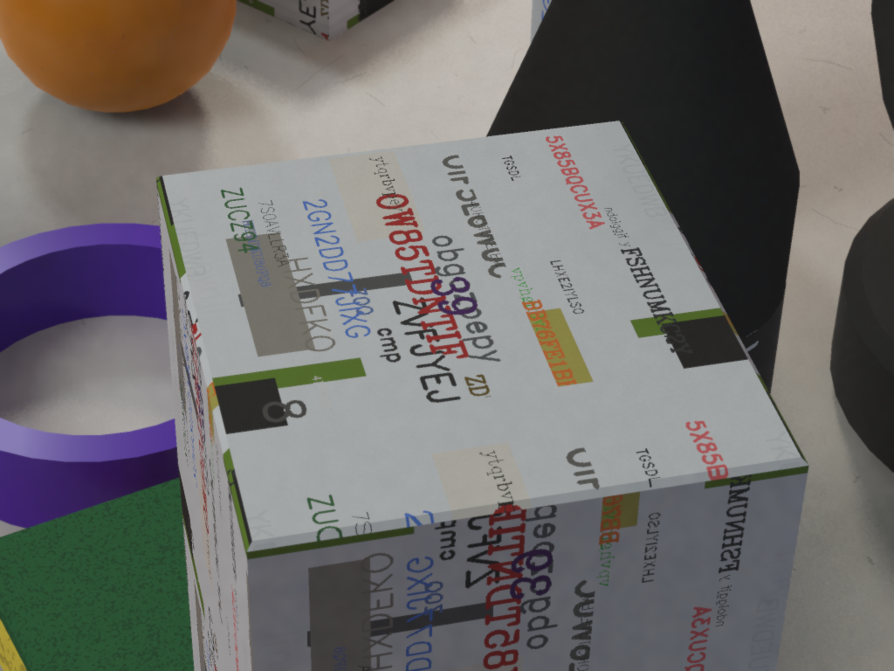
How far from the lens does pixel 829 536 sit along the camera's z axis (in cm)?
54.0

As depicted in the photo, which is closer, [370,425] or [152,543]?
[370,425]

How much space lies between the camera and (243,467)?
0.857 feet

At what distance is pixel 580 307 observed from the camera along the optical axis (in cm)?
28.6

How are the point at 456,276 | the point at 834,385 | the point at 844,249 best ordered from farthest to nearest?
the point at 844,249, the point at 834,385, the point at 456,276

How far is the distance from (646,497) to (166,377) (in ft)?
1.098

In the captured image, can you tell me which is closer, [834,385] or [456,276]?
[456,276]

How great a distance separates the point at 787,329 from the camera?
0.602 m

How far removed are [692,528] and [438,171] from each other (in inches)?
2.74

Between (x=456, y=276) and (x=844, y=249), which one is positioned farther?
(x=844, y=249)

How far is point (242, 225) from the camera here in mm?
298

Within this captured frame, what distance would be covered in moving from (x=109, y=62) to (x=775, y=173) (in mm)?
286

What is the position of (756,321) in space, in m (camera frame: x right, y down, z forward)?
(0.058, -0.003, 0.415)

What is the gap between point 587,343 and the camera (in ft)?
0.919

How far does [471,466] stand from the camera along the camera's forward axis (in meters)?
0.262

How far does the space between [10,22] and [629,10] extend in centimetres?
30.7

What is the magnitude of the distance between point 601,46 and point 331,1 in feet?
1.067

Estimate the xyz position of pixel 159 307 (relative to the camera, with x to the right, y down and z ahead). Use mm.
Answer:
(-77, -7, 598)

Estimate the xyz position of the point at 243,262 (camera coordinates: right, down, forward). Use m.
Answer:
(-0.027, -0.010, 0.292)

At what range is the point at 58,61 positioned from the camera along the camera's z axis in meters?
0.639

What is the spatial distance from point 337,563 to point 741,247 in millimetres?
163

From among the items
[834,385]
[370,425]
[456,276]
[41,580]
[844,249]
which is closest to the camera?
[370,425]

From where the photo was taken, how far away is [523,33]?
0.714 m
